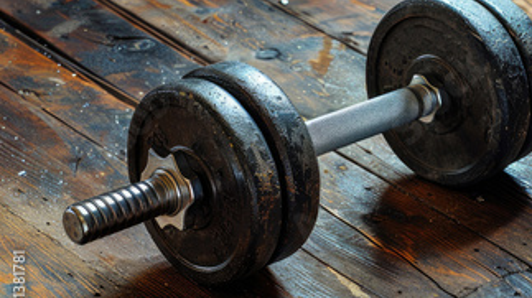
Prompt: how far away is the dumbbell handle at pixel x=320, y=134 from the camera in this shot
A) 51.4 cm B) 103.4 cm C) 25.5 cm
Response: B) 103.4 cm

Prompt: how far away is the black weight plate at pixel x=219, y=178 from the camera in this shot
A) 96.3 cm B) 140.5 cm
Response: A) 96.3 cm

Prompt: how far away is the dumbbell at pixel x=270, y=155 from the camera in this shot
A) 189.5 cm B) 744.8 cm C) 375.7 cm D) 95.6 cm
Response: D) 95.6 cm

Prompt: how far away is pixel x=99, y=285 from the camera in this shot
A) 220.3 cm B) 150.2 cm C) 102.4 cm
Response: C) 102.4 cm

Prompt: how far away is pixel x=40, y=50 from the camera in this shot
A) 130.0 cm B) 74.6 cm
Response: A) 130.0 cm

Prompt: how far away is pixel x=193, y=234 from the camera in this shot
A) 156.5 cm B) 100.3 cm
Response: B) 100.3 cm

